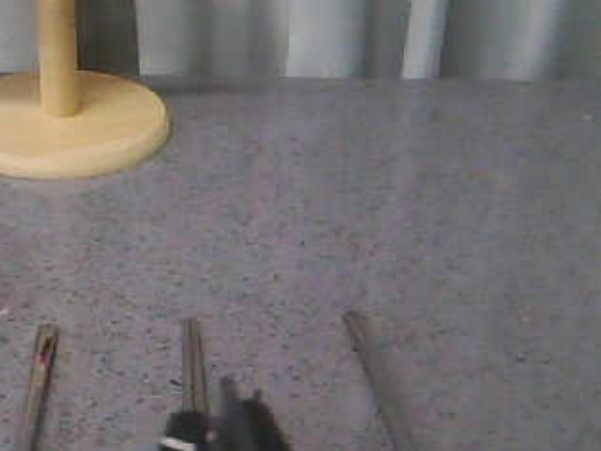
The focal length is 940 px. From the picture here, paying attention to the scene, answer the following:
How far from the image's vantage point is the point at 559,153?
64.3 centimetres

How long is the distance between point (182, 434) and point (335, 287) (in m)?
0.385

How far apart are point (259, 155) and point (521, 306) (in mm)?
200

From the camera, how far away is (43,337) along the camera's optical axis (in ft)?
1.407

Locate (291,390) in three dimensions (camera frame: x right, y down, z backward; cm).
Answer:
(-0.4, 7.3, -41.6)

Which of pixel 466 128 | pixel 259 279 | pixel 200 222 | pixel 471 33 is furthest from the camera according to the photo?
pixel 471 33

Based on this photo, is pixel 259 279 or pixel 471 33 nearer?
pixel 259 279

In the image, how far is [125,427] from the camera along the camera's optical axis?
0.387 m

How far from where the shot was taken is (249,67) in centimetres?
72.7

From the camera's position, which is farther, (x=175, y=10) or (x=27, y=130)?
(x=175, y=10)

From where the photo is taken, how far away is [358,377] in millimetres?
430

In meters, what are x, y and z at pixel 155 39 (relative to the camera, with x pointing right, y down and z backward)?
(-0.109, -0.141, -0.703)

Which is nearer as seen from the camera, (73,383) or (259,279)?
(73,383)

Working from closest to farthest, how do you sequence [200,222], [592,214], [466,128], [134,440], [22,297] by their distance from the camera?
[134,440]
[22,297]
[200,222]
[592,214]
[466,128]

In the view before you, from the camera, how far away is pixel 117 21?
2.348ft

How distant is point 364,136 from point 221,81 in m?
0.130

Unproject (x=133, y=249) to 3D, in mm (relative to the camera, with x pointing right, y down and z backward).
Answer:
(-90, 13, -501)

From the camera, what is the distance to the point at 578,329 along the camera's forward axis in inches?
18.75

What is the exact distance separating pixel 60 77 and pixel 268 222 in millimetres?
178

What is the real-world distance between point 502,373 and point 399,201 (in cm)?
15.5

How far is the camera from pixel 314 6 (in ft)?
2.284

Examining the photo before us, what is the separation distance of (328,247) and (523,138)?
0.207m

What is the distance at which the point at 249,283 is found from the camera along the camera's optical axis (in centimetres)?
48.3
